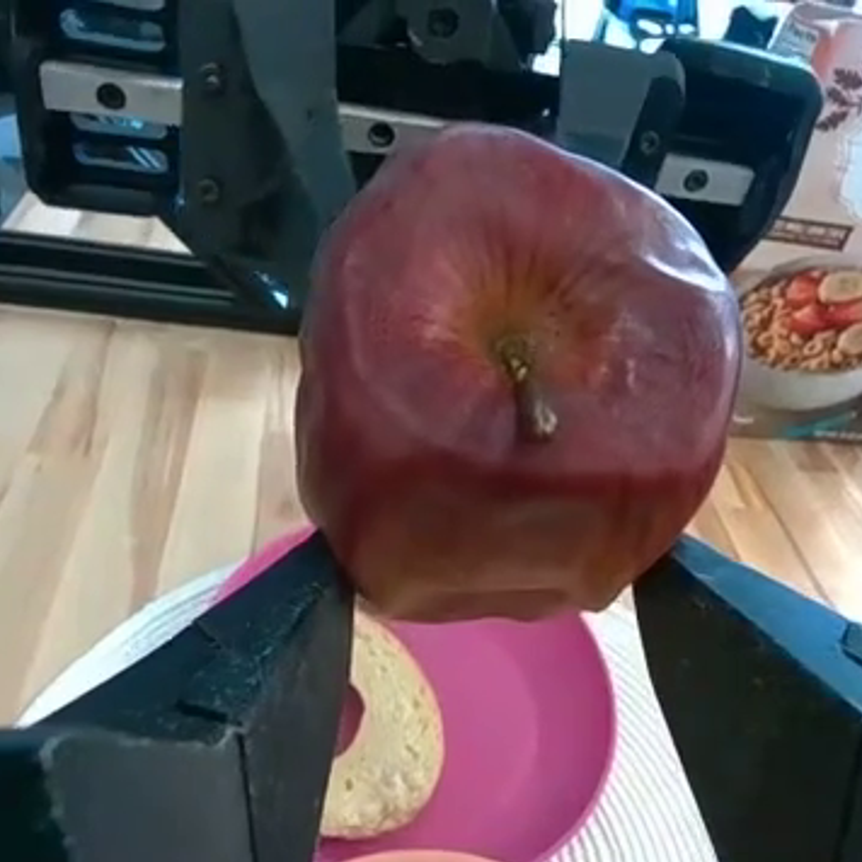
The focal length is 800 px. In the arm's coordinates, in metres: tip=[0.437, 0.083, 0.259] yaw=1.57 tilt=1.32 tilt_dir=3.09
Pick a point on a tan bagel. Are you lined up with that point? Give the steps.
Tan bagel: pixel (386, 771)
Where the gripper would land if lowered straight down: (518, 574)
Gap right in the image ≈ 0.005 m (as if seen from straight overhead; perspective puts the point's pixel left of the landing spot)
Gap up in the image ≈ 0.111 m (as if seen from straight overhead; perspective puts the point's pixel below the landing spot)
Image right, in the arm's axes = (cos(yaw), sin(yaw)) = (cos(1.57), sin(1.57)) = (0.001, 1.000)
Image up, in the arm's axes = (-sin(yaw), cos(yaw)) = (-1.000, 0.001)
Move = gap right · image right + gap up · image up = 0.005 · (0.001, 1.000) + 0.111 · (-1.000, 0.001) = (-0.111, 0.005) m
Target = tip + move = (0.437, 0.083) + (-0.111, 0.005) = (0.326, 0.088) m
Distance to move = √((-0.111)² + 0.005²) = 0.111 m
Lined up (within 0.02 m)? 0.111 ≥ 0.02, so no
